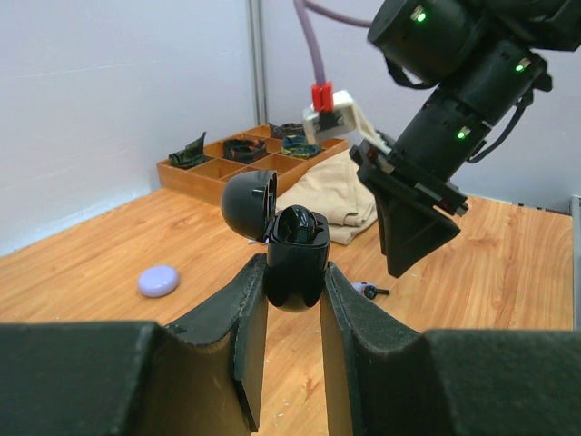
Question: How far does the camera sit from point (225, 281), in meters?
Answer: Around 0.468 meters.

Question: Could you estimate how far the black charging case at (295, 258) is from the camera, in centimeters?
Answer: Around 11.0 centimeters.

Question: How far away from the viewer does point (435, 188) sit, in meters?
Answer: Around 0.284 meters.

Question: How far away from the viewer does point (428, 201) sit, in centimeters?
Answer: Around 29.7 centimeters.

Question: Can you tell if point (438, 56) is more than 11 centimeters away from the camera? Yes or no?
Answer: Yes.

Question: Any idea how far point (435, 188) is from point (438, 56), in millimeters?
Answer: Around 97 millimeters.

